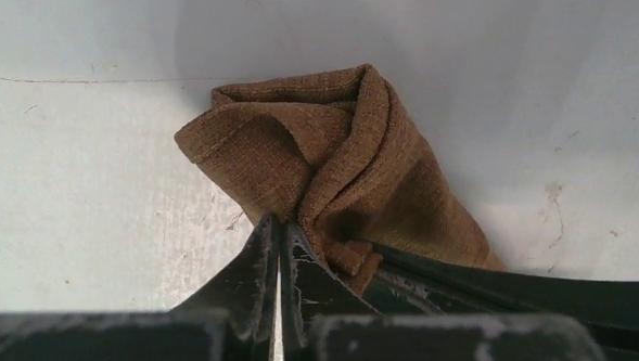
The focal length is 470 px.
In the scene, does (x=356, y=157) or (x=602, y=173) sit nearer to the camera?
(x=356, y=157)

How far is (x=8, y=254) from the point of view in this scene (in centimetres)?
17.4

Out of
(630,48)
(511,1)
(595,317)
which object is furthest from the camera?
(630,48)

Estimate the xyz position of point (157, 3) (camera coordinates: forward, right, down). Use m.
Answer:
(0.145, -0.052, -0.057)

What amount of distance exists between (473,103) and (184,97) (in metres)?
0.115

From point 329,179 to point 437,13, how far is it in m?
0.077

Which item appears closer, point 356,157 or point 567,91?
point 356,157

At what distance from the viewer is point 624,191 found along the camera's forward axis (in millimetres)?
244

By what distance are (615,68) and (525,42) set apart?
4.8 centimetres

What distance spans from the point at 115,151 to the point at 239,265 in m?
0.091

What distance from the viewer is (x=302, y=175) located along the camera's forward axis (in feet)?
0.486

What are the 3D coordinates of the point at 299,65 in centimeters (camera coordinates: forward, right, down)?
(16.8, -0.7, -4.2)

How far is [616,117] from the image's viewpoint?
218mm

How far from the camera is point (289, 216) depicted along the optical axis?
149 mm

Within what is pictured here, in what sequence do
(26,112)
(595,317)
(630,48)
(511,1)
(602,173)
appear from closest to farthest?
(595,317) < (26,112) < (511,1) < (630,48) < (602,173)

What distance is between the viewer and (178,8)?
0.147 metres

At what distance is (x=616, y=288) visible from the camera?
5.14 inches

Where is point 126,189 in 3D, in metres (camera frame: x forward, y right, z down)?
(0.173, -0.074, 0.003)

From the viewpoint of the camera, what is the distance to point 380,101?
0.486ft

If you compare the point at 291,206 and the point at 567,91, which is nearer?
the point at 291,206

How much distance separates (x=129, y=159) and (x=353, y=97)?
0.278ft

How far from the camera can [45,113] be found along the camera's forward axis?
0.498 feet
